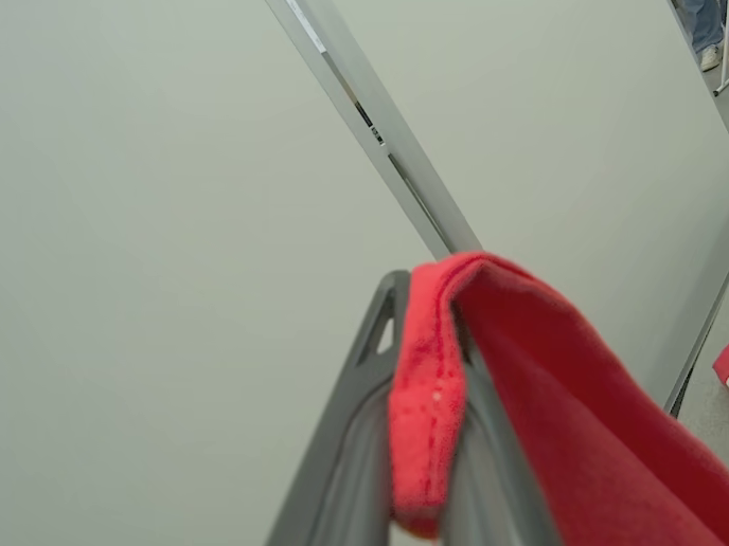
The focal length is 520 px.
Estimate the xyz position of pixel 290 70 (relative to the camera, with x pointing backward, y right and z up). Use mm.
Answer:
(-629, -89, 249)

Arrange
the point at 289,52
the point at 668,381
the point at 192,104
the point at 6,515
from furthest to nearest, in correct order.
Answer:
1. the point at 668,381
2. the point at 289,52
3. the point at 192,104
4. the point at 6,515

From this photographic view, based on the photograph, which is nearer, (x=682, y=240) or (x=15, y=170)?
(x=15, y=170)

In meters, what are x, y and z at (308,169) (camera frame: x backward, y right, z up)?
(-0.617, -0.065, 0.124)

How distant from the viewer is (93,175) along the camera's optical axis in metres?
0.498

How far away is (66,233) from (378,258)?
33.6 cm

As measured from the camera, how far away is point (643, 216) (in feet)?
3.195

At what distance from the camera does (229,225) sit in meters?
0.556

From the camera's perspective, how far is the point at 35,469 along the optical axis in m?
0.435

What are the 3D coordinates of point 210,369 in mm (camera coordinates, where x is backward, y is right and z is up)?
(-522, -151, -96)

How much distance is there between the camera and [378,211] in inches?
26.01

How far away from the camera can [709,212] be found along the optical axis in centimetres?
111.7

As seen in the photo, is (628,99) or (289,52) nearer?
(289,52)

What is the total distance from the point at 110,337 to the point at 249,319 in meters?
0.131

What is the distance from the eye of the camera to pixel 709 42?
8.842 feet

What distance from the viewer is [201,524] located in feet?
1.626

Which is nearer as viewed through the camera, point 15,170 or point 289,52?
point 15,170

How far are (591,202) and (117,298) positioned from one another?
76.8 centimetres

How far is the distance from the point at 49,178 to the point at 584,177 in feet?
2.631

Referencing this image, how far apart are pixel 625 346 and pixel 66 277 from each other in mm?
846

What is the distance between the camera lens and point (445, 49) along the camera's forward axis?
763mm

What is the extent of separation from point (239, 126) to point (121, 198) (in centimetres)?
15.3

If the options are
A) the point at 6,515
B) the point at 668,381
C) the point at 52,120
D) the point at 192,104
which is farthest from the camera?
the point at 668,381
